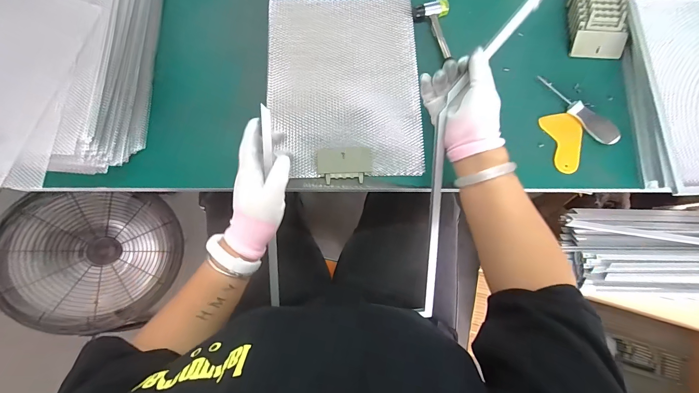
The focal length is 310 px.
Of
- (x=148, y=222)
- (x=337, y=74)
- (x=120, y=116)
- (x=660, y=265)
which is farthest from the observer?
(x=148, y=222)

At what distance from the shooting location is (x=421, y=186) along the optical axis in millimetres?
489

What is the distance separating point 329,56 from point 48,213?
876 millimetres

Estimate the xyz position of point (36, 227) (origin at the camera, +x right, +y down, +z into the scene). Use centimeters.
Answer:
(-82.3, 8.1, 81.1)

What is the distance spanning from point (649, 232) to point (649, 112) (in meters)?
0.309

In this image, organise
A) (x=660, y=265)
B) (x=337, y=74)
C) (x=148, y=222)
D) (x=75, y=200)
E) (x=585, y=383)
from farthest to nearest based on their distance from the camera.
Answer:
(x=148, y=222)
(x=75, y=200)
(x=660, y=265)
(x=337, y=74)
(x=585, y=383)

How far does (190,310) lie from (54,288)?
2.454ft

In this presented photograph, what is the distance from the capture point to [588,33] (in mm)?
511

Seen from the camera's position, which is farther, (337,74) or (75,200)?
(75,200)

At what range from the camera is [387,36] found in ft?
1.761

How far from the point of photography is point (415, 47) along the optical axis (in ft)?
1.735

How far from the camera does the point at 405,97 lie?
1.682 ft

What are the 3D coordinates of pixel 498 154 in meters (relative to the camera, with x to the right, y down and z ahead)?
(0.187, -0.053, 0.388)

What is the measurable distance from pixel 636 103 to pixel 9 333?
232.3 cm

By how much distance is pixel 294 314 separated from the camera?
33.3 cm

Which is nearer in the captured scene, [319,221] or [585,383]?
[585,383]

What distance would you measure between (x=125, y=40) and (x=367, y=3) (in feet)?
1.270

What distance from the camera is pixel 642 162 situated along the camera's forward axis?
1.618 ft

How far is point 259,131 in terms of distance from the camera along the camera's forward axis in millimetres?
391

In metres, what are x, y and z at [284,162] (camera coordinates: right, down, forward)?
(-0.080, -0.042, 0.377)

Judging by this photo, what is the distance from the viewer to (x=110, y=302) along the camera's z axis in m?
0.898

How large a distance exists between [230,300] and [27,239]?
79.4 centimetres

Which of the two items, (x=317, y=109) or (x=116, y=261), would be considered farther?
(x=116, y=261)
